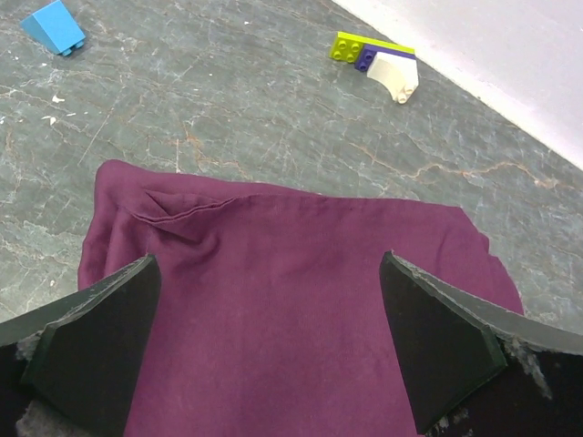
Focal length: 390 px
**Question:** Which one is closer up, the spot at pixel <406, 109> or the spot at pixel <451, 289>? Tell me briefly.
**Answer:** Pretty sure it's the spot at pixel <451, 289>.

**Question:** Which one is closer up, the spot at pixel <173, 381> or the spot at pixel <475, 171>? Tell me briefly.
**Answer:** Pretty sure it's the spot at pixel <173, 381>.

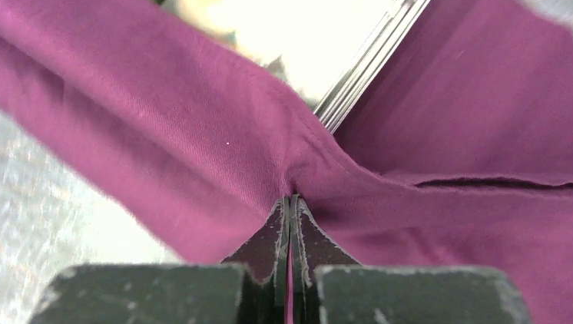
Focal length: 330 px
**Question:** Which one is closer up, the spot at pixel <330, 153> or the spot at pixel <541, 48>? Tell me briefly.
**Answer:** Pretty sure it's the spot at pixel <330, 153>.

**Question:** Which one is closer up, the spot at pixel <137, 183> or the spot at pixel <305, 141>? Tell me briefly.
**Answer:** Pretty sure it's the spot at pixel <305, 141>.

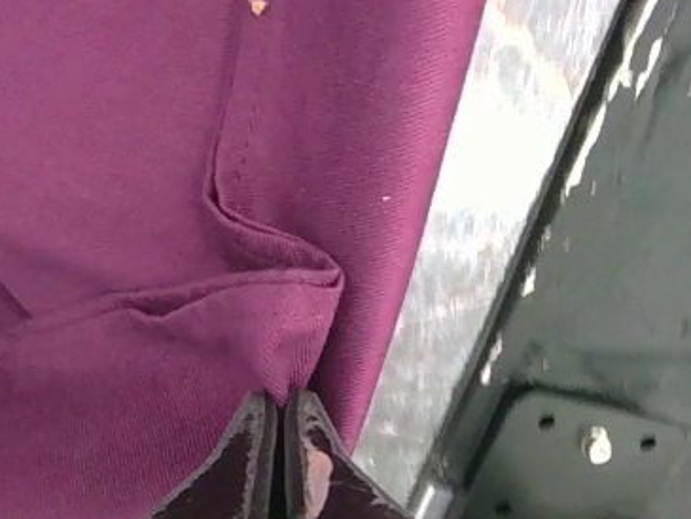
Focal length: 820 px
**Question:** Which one is closer up, the spot at pixel <336, 156> or the spot at pixel <451, 156>? Tell me briefly.
**Answer:** Pretty sure it's the spot at pixel <336, 156>.

**Question:** Which one is closer up, the spot at pixel <212, 82> or the spot at pixel <396, 430>? Tell me briefly.
**Answer:** Pretty sure it's the spot at pixel <212, 82>.

